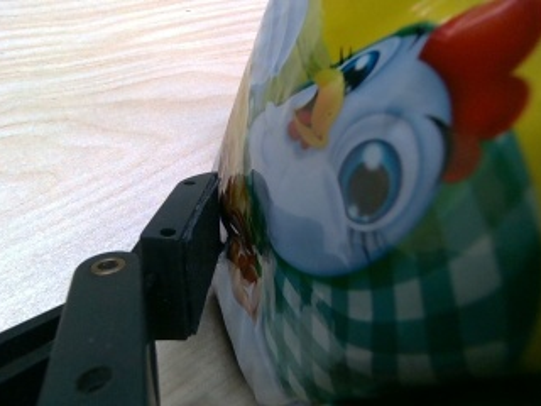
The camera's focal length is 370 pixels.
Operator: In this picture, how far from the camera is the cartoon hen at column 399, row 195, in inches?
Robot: 2.0 inches
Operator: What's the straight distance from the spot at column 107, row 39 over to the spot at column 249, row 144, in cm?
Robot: 12.5 centimeters
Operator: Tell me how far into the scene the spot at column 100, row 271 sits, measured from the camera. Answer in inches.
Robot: 2.7 inches
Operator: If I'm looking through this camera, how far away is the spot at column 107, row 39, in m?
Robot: 0.166 meters
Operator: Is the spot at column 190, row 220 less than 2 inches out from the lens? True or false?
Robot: False
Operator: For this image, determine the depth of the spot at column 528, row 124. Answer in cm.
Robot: 3.9 centimeters
